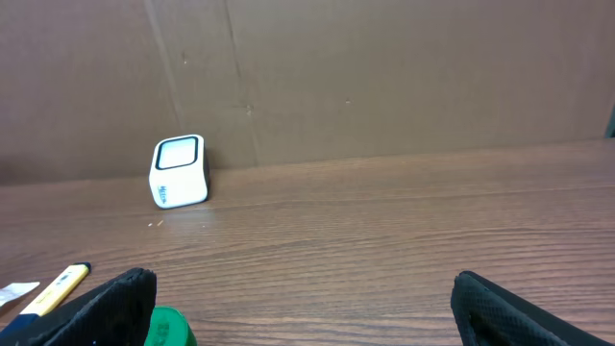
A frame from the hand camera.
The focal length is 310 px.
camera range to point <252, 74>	57cm
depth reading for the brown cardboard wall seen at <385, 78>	56cm
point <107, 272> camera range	40cm
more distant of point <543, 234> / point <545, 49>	point <545, 49>
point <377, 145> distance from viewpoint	61cm
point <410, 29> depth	52cm
